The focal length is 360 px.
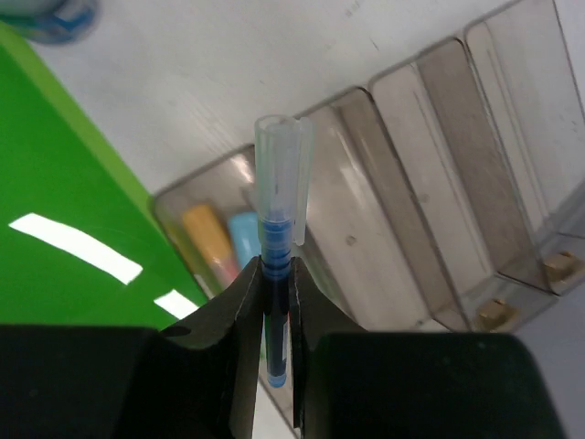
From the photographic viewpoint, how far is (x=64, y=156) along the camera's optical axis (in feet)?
0.814

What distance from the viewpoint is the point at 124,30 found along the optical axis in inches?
9.64

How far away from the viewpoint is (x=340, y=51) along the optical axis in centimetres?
28.2

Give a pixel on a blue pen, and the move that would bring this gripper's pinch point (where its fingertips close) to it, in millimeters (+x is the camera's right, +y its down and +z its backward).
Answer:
[279, 183], offset (2, -29, 42)

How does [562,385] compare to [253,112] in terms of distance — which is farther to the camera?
[562,385]

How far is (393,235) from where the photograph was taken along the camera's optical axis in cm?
31.8

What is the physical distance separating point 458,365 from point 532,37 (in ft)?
1.292

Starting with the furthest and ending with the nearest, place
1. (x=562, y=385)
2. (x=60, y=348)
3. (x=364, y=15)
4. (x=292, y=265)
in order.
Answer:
(x=562, y=385)
(x=364, y=15)
(x=292, y=265)
(x=60, y=348)

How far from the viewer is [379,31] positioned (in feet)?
0.940

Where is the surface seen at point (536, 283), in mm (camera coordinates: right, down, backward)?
(214, 51, -311)

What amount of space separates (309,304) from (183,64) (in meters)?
0.228

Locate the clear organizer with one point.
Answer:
(402,183)

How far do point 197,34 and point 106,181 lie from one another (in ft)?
0.410

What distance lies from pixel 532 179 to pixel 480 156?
0.067 m

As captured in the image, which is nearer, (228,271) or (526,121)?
(228,271)

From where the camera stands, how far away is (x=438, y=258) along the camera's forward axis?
1.088 feet

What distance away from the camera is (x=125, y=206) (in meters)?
0.263

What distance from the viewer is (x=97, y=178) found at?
0.255 meters

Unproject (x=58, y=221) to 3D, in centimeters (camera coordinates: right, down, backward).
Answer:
(-16.8, -0.2, -25.4)
